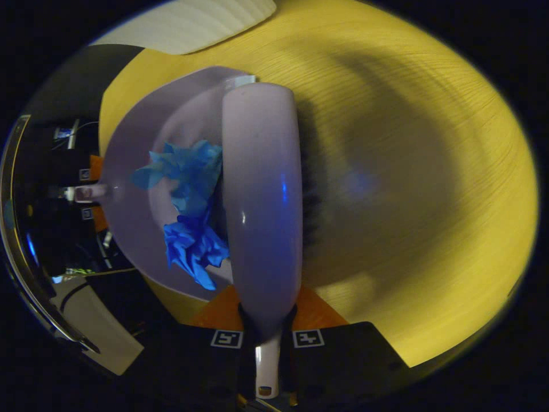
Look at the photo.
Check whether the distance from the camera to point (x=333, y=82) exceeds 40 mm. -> Yes.
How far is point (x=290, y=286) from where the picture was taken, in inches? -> 3.7 in.
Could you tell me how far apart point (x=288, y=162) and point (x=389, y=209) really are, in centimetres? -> 6.6 cm.
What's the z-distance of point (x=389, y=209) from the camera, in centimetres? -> 9.3 cm.
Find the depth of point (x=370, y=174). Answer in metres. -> 0.092 m.
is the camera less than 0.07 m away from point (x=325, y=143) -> No.
